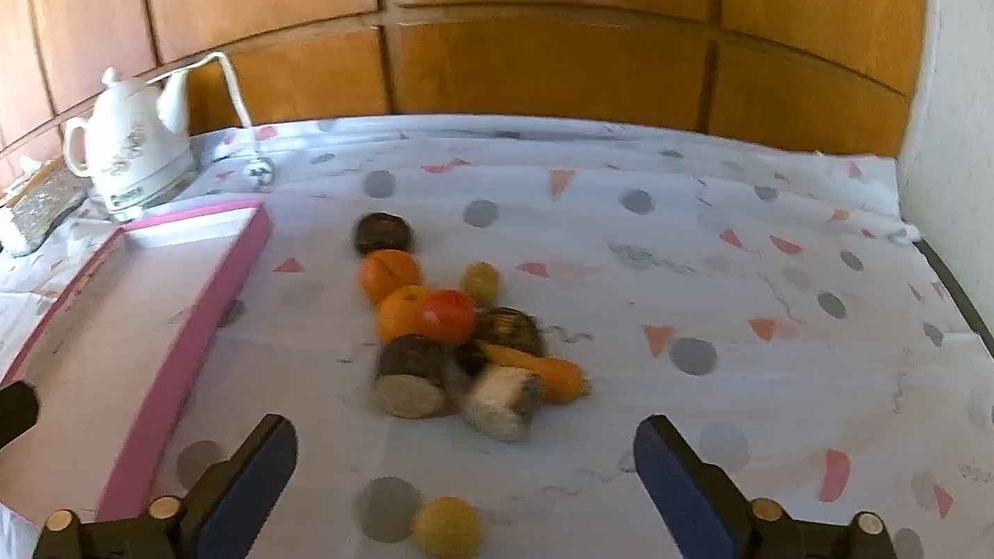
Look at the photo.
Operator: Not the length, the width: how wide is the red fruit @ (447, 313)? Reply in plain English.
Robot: The width of the red fruit @ (447, 313) is 0.027m.
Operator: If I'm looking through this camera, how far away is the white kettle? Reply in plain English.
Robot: The camera sees the white kettle at a depth of 0.373m.
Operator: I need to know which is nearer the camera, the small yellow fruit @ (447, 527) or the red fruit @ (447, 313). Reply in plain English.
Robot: The small yellow fruit @ (447, 527) and the red fruit @ (447, 313) differ in depth, and the closer of them is the small yellow fruit.
